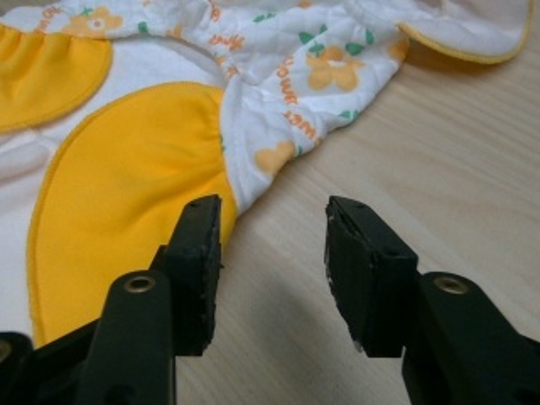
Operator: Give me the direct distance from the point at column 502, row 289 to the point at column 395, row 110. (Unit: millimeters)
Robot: 89 mm
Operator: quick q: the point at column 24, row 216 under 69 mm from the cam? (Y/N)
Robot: N
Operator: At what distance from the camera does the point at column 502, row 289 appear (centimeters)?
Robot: 13.3 cm
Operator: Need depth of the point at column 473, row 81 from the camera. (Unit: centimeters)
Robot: 19.1 cm
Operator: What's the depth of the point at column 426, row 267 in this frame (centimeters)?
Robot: 13.6 cm
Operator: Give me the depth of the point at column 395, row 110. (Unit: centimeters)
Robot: 17.8 cm
